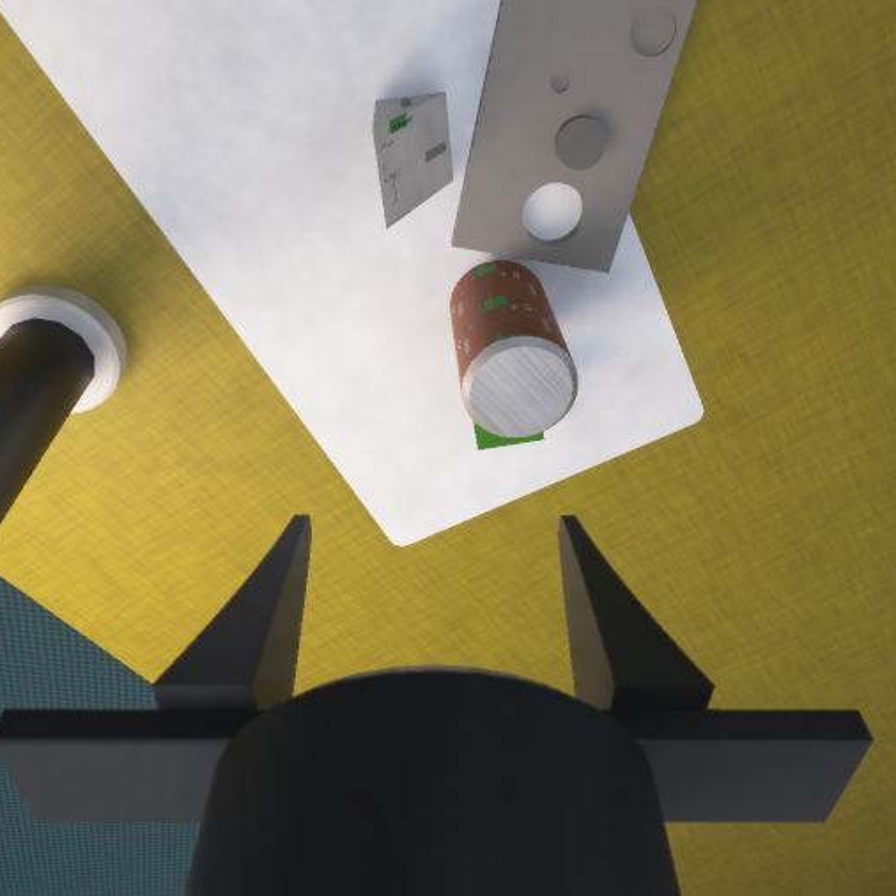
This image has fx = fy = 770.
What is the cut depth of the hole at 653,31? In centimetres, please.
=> 0.4
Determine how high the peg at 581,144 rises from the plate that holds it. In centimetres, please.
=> 0.6
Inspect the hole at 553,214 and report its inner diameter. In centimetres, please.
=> 4.0
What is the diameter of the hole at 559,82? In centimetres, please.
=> 1.1
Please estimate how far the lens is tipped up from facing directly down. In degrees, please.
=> 35
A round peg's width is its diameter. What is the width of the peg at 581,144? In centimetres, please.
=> 3.1
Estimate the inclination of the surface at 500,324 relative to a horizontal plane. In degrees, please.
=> 90
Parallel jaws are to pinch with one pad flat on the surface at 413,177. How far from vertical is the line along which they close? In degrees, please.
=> 62
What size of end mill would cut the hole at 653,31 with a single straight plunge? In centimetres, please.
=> 2.7
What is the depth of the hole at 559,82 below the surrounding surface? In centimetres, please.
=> 0.3
